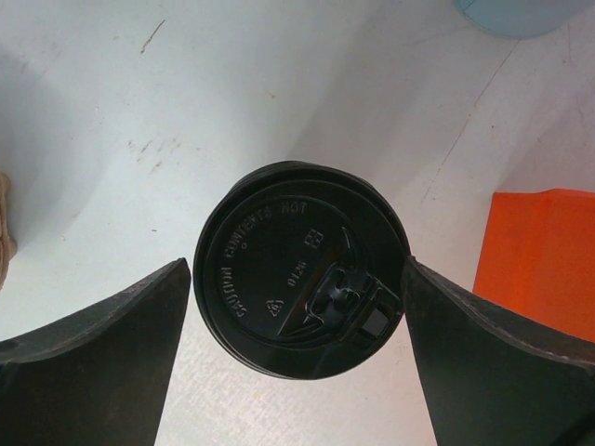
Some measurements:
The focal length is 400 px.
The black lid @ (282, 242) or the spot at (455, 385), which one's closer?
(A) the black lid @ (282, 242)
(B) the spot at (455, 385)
B
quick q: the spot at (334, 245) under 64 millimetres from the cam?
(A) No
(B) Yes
A
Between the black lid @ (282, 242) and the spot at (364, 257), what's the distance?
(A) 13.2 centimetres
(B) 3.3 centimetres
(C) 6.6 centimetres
B
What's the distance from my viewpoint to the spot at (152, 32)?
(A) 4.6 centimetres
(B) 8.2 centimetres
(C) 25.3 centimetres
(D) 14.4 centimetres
C
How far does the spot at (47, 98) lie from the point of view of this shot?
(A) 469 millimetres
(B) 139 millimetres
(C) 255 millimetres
C
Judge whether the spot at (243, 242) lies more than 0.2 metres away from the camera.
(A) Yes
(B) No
B
